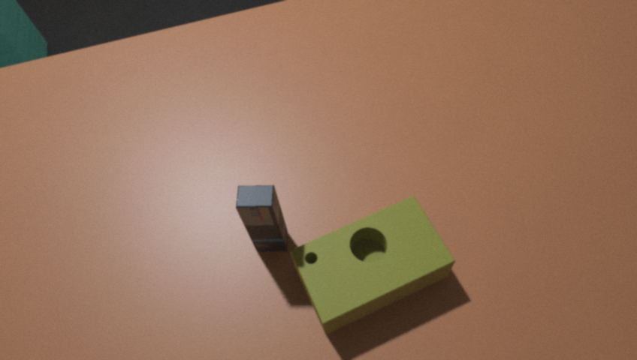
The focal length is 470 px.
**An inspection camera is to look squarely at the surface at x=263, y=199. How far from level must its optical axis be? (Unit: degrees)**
90

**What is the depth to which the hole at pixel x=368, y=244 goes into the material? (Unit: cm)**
1.9

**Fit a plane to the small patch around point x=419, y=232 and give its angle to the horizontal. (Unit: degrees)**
0

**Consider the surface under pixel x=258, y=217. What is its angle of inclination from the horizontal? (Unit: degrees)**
90

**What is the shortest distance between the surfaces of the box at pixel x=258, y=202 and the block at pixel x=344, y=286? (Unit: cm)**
1.2

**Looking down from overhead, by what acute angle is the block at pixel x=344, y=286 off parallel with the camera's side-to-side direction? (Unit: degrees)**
24

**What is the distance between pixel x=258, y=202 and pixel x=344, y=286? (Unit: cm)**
7.5

